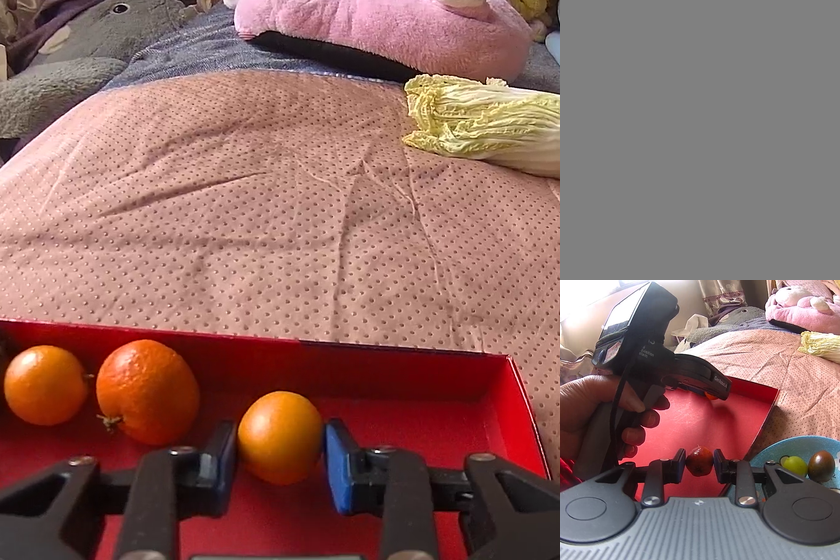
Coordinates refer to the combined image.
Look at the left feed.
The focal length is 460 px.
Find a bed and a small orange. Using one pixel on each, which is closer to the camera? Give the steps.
Bed: at (302, 217), depth ≈ 28.1 cm
Small orange: at (280, 436), depth ≈ 13.8 cm
Compare the depths: 13.8 < 28.1
Answer: small orange
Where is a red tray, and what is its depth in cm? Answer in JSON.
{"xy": [393, 371], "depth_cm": 18.9}
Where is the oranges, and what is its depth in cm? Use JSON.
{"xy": [147, 389], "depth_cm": 15.6}
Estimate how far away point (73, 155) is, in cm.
30.7
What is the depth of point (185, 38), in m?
0.56
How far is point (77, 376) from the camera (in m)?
0.17
